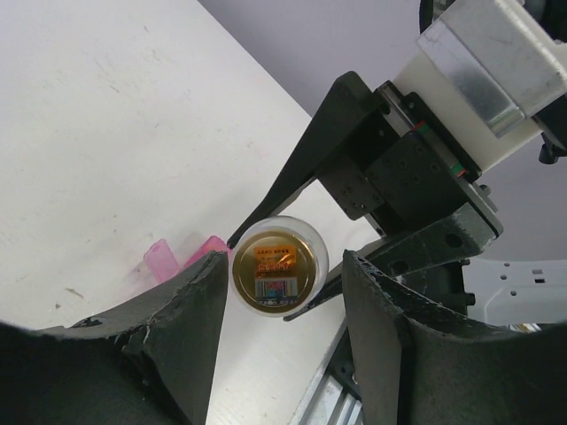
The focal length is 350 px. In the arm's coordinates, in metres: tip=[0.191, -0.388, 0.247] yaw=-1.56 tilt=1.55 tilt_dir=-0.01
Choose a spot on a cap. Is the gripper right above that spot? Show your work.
Cap: pixel (278, 267)
Spot straight below the gripper: (284, 258)
Error right in the image ≈ -0.001 m
Error up in the image ≈ -0.003 m
Image right, in the arm's axes = (cos(yaw), sin(yaw)) = (cos(-1.56), sin(-1.56)) = (0.011, -1.000)
Image up, in the arm's axes = (-sin(yaw), cos(yaw)) = (1.000, 0.011)
Move = error right × image right + error up × image up = -0.001 × (0.011, -1.000) + (-0.003) × (1.000, 0.011) = (-0.003, 0.001) m
Target = tip + move = (0.191, -0.388) + (-0.003, 0.001) = (0.188, -0.387) m
Length of the move = √((-0.003)² + 0.001²) = 0.003 m
Lined up (within 0.02 m)? 0.003 < 0.02, so yes
